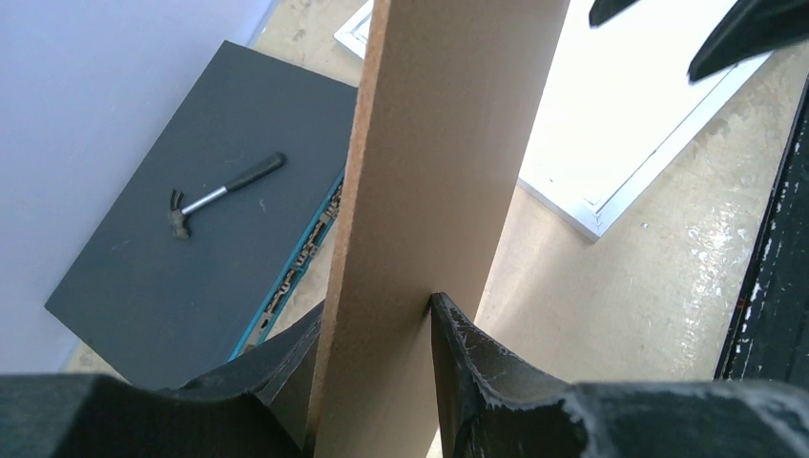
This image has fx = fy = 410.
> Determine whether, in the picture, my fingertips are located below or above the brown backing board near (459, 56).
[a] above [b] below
[b]
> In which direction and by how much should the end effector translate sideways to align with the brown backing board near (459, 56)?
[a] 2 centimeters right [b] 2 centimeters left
[a]
